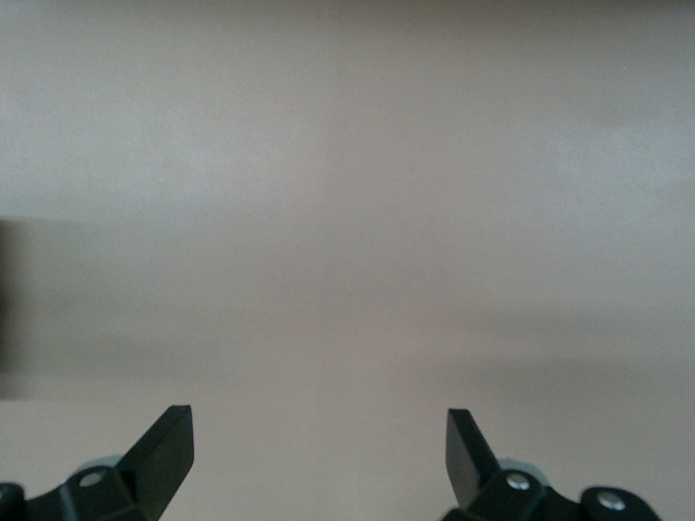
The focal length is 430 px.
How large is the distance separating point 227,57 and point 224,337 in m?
0.362

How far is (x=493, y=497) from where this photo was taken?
0.099 m

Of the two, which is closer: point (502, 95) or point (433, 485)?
point (502, 95)

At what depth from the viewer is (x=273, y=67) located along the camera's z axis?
21.39 inches

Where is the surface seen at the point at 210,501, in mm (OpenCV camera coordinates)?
(-192, 338, 602)

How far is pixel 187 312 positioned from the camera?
0.578 m

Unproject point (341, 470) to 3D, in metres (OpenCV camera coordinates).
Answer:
(-0.008, 0.288, 0.590)

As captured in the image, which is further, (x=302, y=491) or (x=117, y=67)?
(x=302, y=491)

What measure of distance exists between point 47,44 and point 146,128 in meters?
0.164

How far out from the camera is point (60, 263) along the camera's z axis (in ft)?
1.901

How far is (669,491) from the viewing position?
1.876ft

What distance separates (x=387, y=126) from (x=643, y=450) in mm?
548

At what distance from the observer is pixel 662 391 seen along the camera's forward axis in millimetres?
560

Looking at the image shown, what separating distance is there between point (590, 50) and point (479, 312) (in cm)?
35.4

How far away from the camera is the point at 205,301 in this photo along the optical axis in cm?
57.6

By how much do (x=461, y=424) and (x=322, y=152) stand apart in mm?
463

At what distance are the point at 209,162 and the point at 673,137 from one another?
0.587 m

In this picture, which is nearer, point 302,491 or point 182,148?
point 182,148

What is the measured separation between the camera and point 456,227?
55.2 centimetres

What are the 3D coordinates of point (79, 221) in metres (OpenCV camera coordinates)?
(-0.355, -0.052, 0.573)

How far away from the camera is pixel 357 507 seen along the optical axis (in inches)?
23.37
